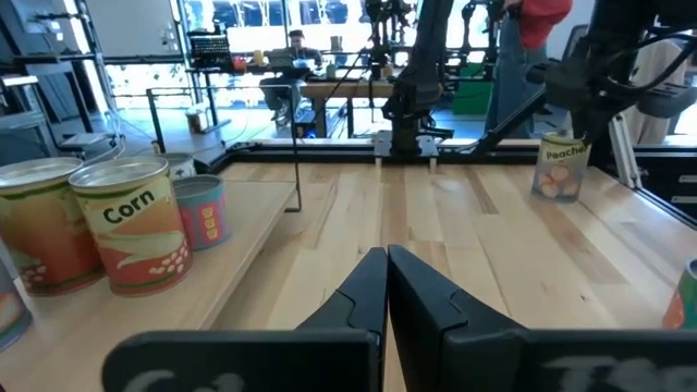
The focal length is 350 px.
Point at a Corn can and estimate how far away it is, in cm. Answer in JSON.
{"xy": [124, 222], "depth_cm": 26.3}
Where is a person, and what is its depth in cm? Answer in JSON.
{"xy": [291, 49], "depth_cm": 335.3}
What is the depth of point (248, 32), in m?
3.502
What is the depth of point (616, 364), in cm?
3.6
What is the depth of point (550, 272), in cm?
37.4
